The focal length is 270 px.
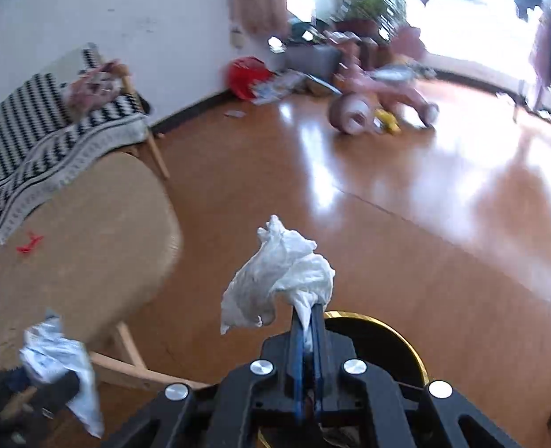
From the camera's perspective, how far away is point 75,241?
1.076ft

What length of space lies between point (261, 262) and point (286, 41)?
254.1 centimetres

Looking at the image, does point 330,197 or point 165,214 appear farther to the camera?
point 330,197

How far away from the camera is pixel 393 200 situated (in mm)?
908

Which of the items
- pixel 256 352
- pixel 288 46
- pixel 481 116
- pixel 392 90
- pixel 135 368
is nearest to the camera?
pixel 135 368

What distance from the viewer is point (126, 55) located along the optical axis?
139.0 cm

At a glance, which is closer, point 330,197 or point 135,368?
point 135,368

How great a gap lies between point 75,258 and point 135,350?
0.261 metres

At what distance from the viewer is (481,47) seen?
5.334ft

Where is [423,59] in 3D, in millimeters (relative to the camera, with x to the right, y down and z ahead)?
(749, -914, 1096)

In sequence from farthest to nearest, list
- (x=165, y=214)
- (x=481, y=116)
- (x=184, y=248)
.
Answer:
1. (x=481, y=116)
2. (x=184, y=248)
3. (x=165, y=214)

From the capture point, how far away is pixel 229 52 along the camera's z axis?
1.916 m

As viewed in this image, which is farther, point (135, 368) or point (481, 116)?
point (481, 116)

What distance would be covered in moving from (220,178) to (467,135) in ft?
4.505

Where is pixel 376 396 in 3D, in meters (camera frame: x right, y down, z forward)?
(0.026, 0.045, 0.057)

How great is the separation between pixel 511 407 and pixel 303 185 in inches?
39.87

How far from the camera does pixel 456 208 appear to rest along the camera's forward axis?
82.9 centimetres

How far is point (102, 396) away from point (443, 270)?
3.539 feet

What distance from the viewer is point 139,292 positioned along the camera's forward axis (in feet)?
0.792

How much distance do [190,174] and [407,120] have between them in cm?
126.1

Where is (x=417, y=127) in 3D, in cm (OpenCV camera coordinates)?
(78.4, -57.3, 132.5)

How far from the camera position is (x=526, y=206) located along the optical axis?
0.766 m

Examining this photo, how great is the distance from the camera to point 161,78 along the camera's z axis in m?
1.667
